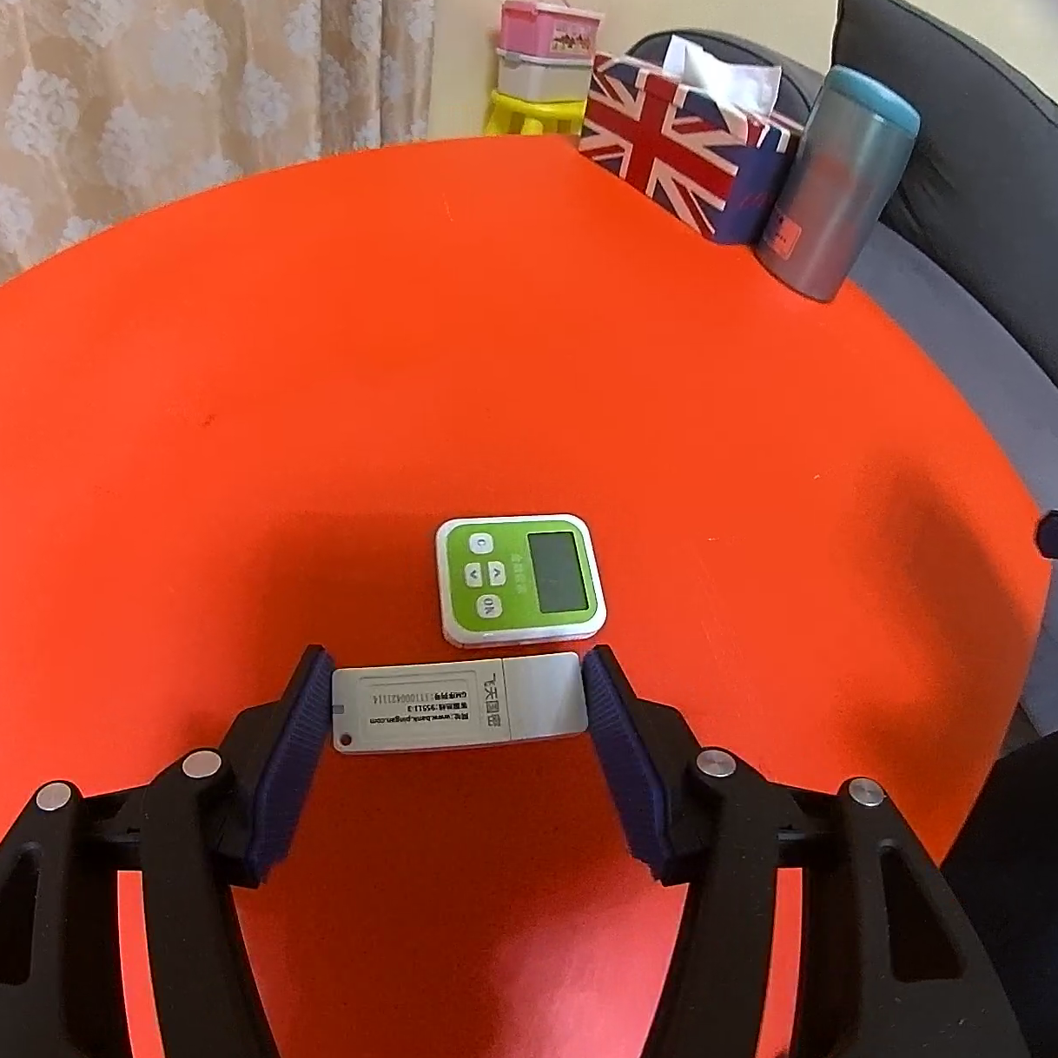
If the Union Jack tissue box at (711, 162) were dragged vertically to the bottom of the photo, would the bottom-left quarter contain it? no
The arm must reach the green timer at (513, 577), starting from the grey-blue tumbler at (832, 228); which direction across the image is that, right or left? left
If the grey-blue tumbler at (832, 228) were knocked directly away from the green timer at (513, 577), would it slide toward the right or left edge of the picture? right
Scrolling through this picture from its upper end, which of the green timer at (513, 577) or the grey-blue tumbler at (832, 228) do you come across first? the grey-blue tumbler
